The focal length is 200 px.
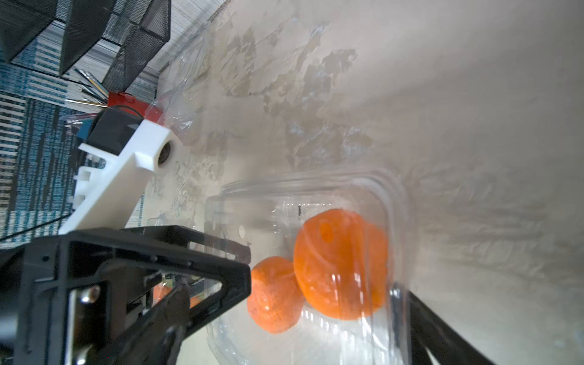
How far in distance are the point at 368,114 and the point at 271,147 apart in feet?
0.41

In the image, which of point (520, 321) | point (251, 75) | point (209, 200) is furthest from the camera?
point (209, 200)

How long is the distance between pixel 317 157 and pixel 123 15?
0.56m

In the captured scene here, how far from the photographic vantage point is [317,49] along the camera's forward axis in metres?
0.23

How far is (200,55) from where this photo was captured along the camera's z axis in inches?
17.00

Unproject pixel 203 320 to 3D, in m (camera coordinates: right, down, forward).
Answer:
(-0.043, 0.065, 0.103)

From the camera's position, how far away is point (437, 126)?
14.7 cm

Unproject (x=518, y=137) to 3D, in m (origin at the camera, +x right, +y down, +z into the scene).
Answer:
(0.136, -0.024, 0.121)

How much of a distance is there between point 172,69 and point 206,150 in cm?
31.9

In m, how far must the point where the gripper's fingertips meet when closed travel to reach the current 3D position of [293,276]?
0.09

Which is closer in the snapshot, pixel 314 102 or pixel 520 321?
pixel 520 321

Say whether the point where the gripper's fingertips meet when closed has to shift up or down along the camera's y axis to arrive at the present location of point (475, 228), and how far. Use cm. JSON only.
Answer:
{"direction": "up", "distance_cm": 2.3}

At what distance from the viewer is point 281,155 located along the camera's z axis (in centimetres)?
24.9

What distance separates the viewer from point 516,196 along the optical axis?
11.9 cm

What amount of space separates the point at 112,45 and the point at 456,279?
79.0 centimetres

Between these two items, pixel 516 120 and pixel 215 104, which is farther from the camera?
pixel 215 104

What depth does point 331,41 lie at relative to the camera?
21.6 centimetres

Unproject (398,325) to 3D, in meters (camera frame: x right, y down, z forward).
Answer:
(0.049, 0.060, 0.091)

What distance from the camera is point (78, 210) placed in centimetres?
11.6

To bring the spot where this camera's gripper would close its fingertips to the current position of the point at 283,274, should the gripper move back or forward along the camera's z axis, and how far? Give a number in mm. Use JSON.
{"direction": "forward", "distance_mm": 89}

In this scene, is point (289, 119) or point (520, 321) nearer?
point (520, 321)

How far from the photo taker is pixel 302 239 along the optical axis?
0.15m

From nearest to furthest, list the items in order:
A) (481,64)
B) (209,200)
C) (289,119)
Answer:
1. (481,64)
2. (289,119)
3. (209,200)

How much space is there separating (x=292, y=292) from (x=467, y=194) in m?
0.14

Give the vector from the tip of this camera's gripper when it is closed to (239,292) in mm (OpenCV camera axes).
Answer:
(-27, 5, 15)

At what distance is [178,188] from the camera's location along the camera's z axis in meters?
0.44

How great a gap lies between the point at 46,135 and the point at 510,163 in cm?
82.8
